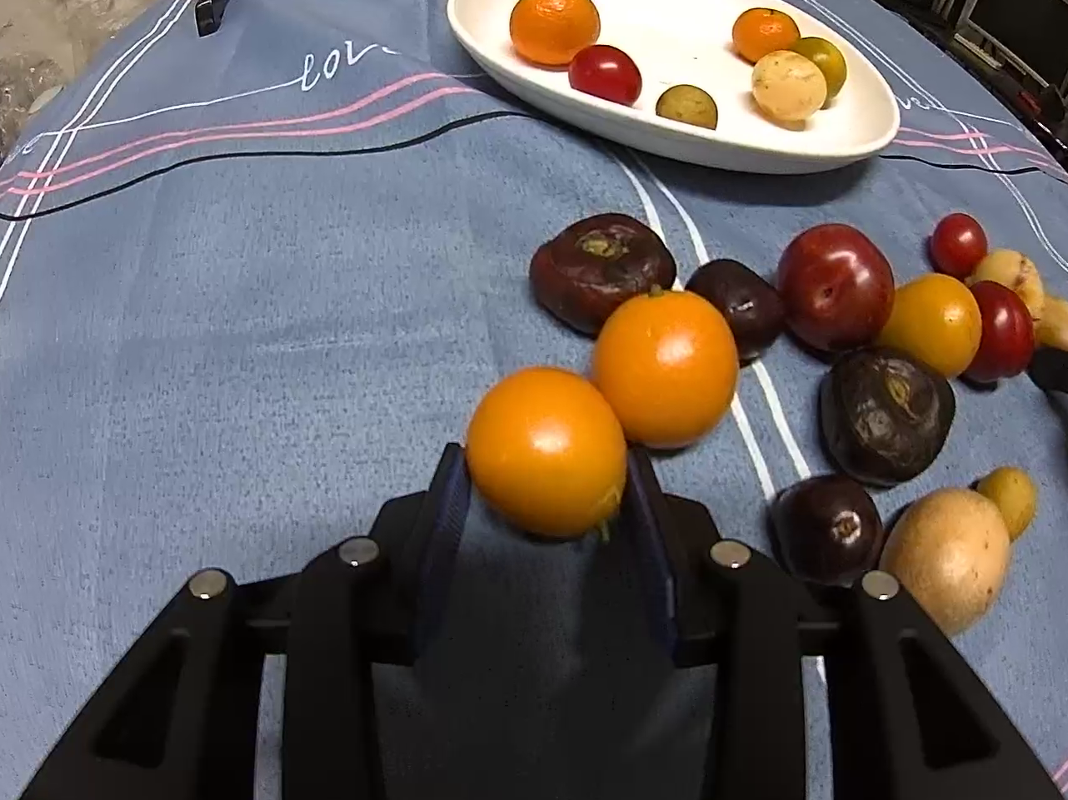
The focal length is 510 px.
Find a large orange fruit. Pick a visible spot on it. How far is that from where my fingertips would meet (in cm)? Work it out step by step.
Where the fingertips would meet: at (540, 459), depth ≈ 13.1 cm
Large orange fruit: at (543, 434), depth ≈ 10.1 cm
Forward = object depth - fingertip depth = 10.1 - 13.1 = -3.0 cm
Right of the fingertips ≈ 0.1 cm
Down from the fingertips ≈ -1.3 cm
Total distance = sqrt(forward^2 + right^2 + down^2) = sqrt((-3.0)^2 + 0.1^2 + (-1.3)^2) = 3.3 cm
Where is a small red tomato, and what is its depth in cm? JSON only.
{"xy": [599, 70], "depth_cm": 19.1}
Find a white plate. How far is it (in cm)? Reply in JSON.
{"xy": [664, 13], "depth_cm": 29.5}
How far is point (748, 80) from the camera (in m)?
0.25
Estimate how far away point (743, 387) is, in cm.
14.5
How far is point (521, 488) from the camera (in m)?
0.10
